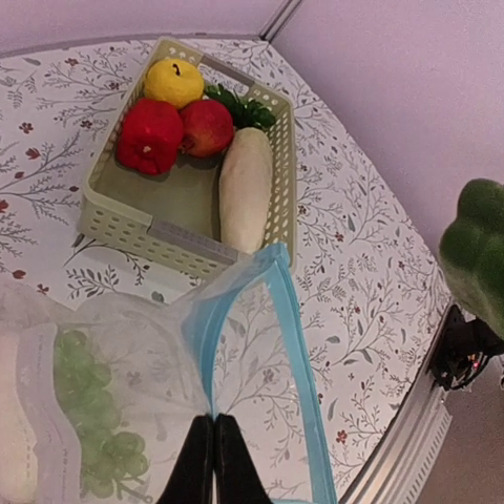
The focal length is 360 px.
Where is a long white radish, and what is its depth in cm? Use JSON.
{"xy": [245, 189], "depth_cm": 38.1}
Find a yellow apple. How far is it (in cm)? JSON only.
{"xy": [172, 80], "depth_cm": 40.5}
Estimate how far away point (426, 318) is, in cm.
55.7
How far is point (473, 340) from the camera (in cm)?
49.6
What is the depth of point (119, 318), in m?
0.313
